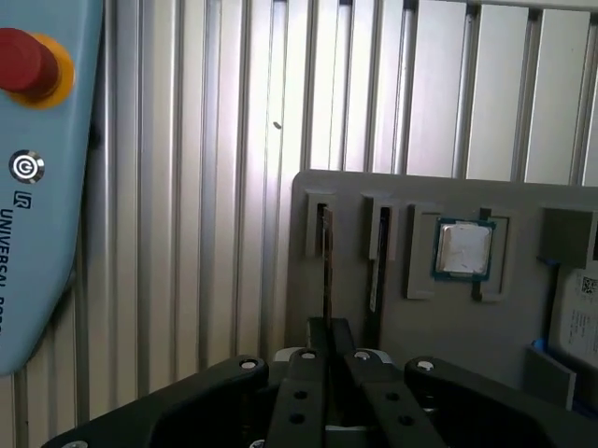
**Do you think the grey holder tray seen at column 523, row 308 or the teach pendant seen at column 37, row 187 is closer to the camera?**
teach pendant

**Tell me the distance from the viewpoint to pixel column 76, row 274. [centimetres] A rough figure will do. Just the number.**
23

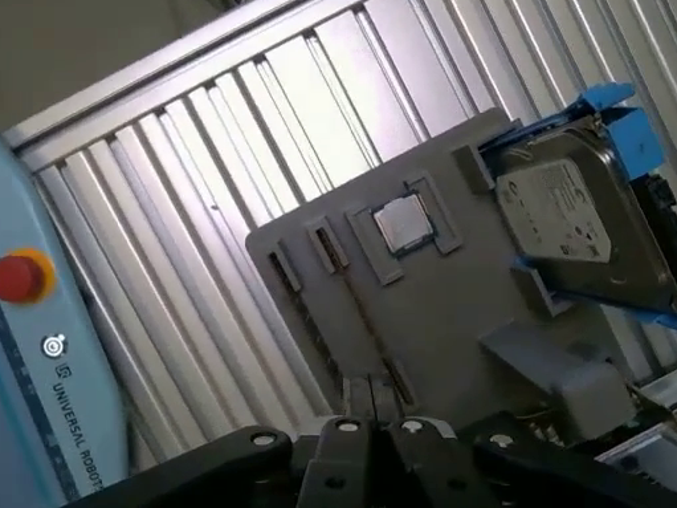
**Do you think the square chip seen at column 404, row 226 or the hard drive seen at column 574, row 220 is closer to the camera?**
hard drive

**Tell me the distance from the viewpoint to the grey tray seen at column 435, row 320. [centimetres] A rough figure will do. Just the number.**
38

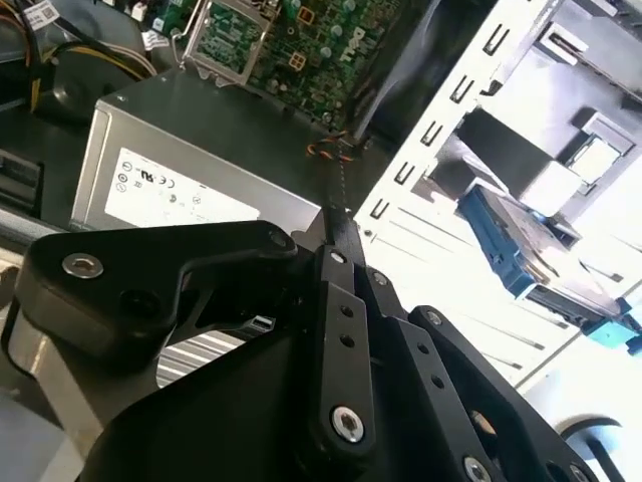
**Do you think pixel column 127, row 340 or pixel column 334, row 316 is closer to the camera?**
pixel column 127, row 340

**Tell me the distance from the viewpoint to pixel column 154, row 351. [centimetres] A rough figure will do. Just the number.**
7

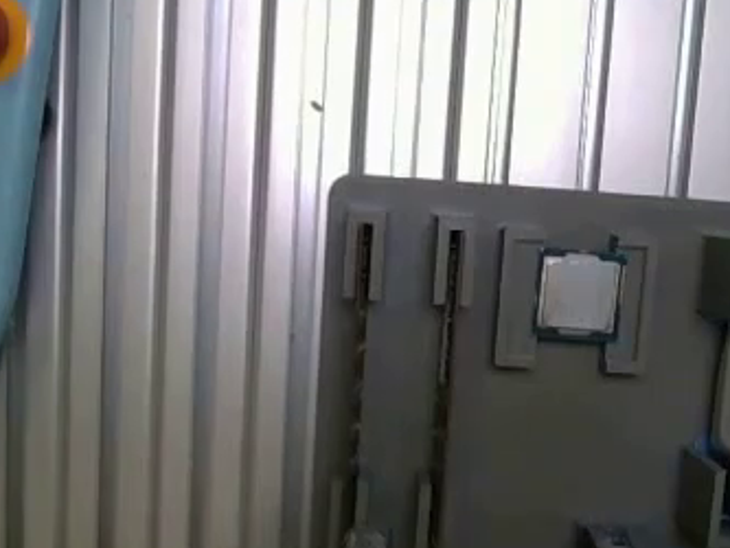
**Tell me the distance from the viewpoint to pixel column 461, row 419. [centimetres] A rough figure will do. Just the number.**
37

